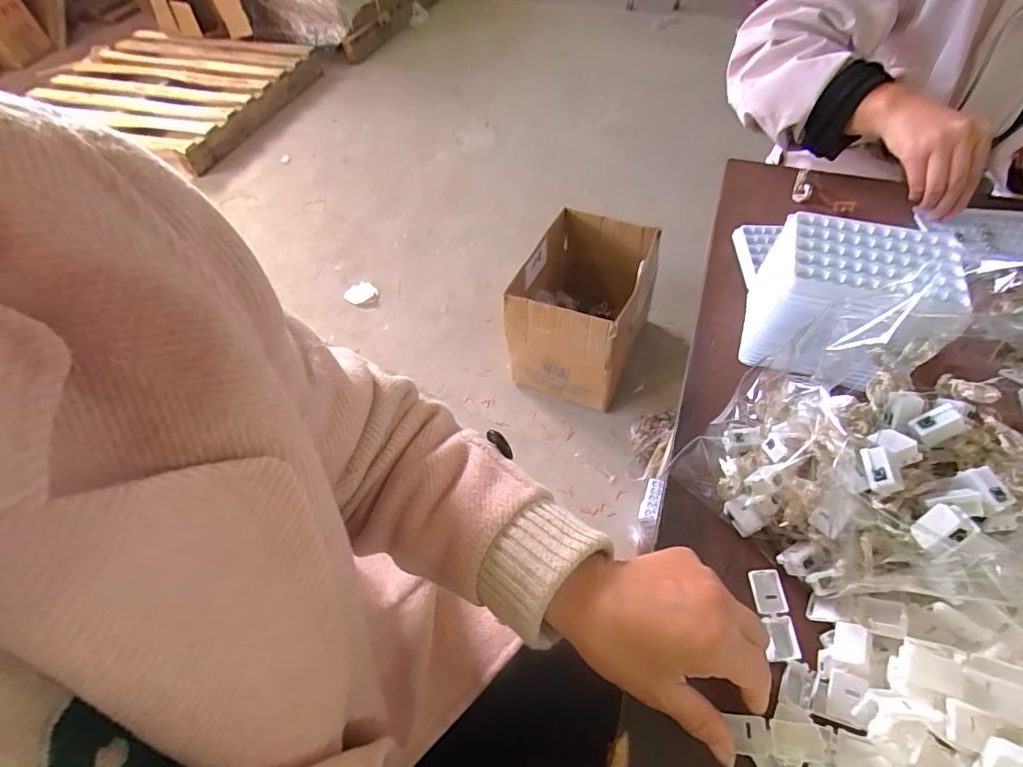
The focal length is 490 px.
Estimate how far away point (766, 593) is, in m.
0.326
